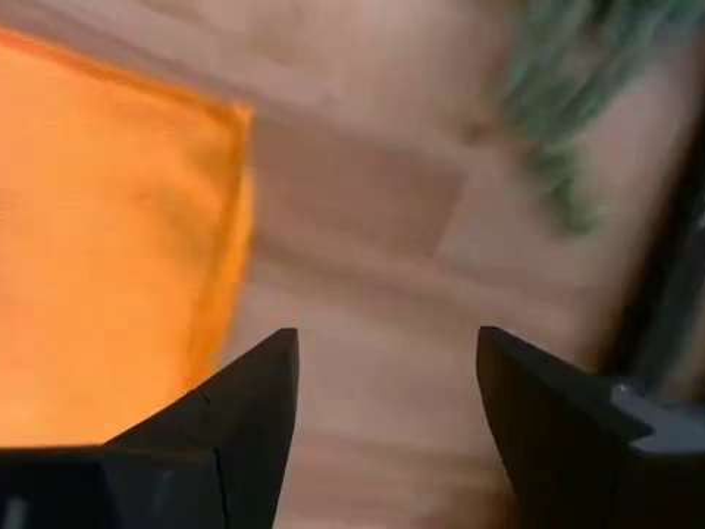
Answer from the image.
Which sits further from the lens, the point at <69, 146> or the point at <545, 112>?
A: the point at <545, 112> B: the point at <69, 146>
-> A
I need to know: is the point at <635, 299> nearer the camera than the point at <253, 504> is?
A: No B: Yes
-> A
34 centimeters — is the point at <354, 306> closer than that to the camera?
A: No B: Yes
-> B
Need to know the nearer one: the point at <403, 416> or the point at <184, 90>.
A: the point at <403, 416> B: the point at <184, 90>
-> B
